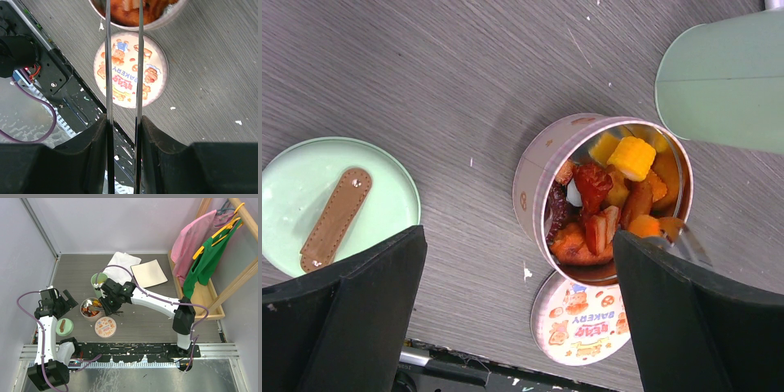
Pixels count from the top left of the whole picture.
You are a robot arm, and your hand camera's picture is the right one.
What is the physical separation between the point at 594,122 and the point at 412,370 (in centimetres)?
27.2

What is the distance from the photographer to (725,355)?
0.222ft

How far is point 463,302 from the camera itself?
0.293 m

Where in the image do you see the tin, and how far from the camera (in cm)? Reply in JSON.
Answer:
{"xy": [535, 176], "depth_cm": 23.2}

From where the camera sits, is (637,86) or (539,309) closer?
(637,86)

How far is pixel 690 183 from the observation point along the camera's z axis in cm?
25.5

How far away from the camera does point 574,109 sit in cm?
27.4

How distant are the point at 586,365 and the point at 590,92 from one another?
30.4 centimetres

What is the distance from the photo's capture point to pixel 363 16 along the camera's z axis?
207 millimetres

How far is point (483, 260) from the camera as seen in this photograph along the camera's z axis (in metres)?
0.288

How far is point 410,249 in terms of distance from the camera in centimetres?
12.7

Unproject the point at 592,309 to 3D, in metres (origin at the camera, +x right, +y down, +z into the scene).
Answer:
(0.072, 0.116, 0.329)

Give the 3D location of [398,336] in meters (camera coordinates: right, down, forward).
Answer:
(-0.046, 0.050, 0.115)

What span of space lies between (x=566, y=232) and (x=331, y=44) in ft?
0.721

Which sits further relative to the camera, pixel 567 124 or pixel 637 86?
pixel 637 86

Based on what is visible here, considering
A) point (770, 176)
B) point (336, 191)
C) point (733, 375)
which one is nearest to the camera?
point (733, 375)

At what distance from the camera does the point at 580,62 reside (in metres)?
0.263

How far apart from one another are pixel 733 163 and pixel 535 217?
26.6cm
